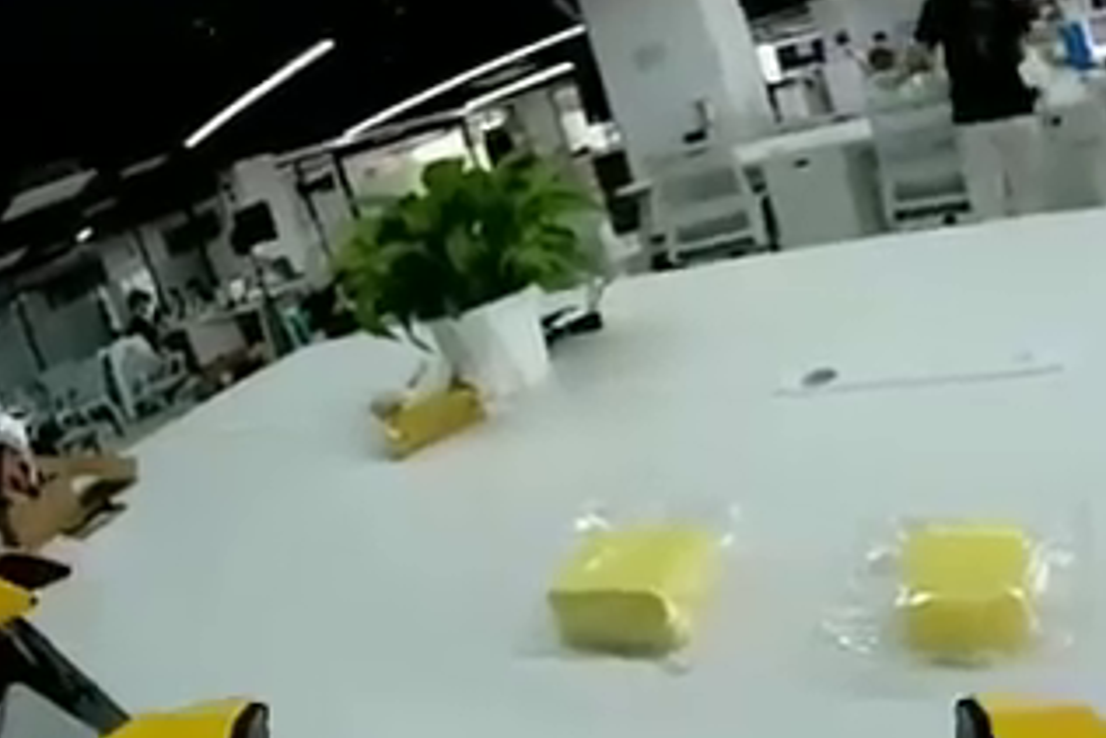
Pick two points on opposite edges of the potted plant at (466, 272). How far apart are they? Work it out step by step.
Real span ≈ 28.4 cm
Endpoints: (425, 342), (533, 162)
Span in the image = √((533 − 425)² + (342 − 162)²) = 210 px
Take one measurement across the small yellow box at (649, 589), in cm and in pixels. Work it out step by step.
Real span ≈ 9.9 cm
Endpoints: (551, 589), (708, 589)
Span in the image = 708 − 551 = 157 px
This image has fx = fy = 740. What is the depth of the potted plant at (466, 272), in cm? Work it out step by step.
Depth = focal length × real span / span in the image = 740 × 28.4 / 210 = 100.1 cm
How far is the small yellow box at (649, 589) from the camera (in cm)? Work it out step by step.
Depth = focal length × real span / span in the image = 740 × 9.9 / 157 = 46.7 cm
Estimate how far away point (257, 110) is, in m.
5.44
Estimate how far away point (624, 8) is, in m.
5.50
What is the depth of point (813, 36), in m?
5.69
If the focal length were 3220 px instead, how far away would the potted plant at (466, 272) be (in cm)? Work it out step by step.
Depth = focal length × real span / span in the image = 3220 × 28.4 / 210 = 435.5 cm
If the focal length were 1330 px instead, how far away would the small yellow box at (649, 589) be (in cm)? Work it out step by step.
Depth = focal length × real span / span in the image = 1330 × 9.9 / 157 = 83.9 cm
